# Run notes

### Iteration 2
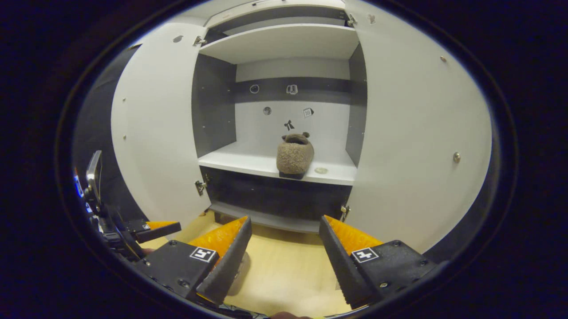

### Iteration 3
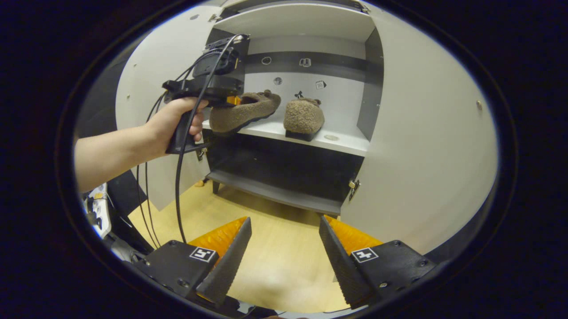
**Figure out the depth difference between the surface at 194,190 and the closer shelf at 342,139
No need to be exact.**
The surface at 194,190 is 8 inches farther back.

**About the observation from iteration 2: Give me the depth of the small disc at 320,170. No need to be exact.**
Its depth is about 13 inches.

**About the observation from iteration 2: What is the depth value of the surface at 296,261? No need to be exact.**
I'd say 14 inches.

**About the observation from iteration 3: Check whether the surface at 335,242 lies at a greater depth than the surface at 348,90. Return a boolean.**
False

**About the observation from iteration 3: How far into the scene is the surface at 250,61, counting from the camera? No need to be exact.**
Maybe 18 inches.

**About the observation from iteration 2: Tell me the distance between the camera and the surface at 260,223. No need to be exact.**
Roughly 16 inches.

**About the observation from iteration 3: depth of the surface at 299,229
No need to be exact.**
Estimated at 16 inches.

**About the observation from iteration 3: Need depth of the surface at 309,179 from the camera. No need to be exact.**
Estimated at 18 inches.

